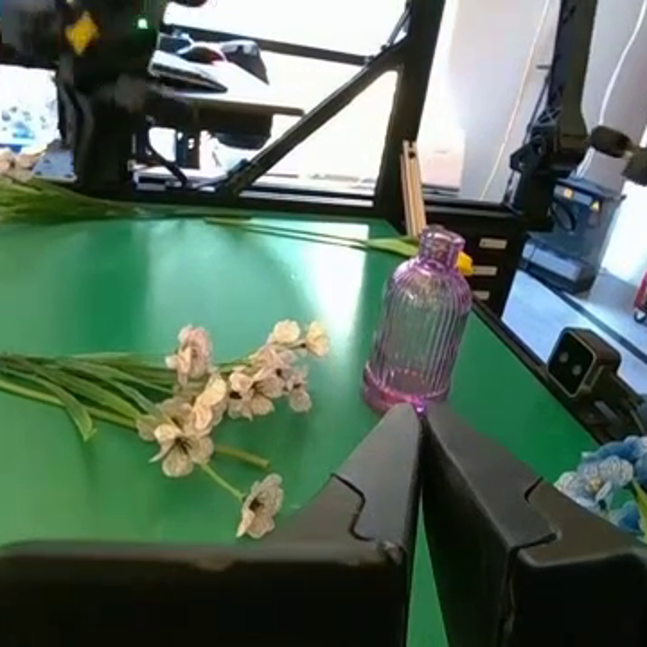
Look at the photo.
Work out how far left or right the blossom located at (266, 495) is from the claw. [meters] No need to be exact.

Left 0.06m.

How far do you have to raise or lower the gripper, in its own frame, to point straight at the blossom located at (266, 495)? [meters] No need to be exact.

Down 0.14m.

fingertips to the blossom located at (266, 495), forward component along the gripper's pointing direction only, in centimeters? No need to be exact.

~17cm.

